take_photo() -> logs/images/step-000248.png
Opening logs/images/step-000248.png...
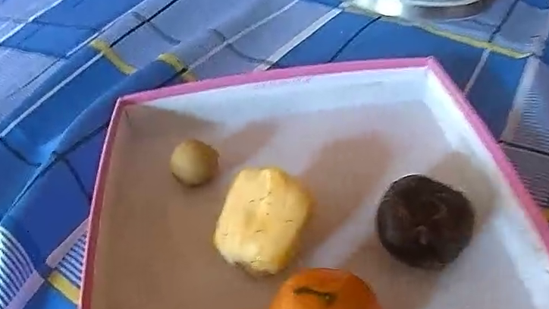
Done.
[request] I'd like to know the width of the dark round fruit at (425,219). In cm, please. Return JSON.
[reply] {"estimate_cm": 4.3}
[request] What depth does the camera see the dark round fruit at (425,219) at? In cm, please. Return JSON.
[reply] {"estimate_cm": 18.8}
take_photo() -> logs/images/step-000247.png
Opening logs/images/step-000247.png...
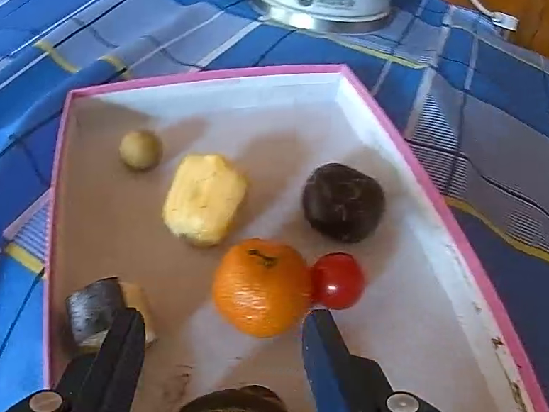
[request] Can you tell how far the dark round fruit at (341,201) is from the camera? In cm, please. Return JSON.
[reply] {"estimate_cm": 20.4}
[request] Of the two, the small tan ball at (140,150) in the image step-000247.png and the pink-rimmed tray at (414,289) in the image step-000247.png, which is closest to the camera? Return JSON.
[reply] {"estimate": "pink-rimmed tray"}
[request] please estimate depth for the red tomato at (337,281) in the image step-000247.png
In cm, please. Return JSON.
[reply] {"estimate_cm": 17.9}
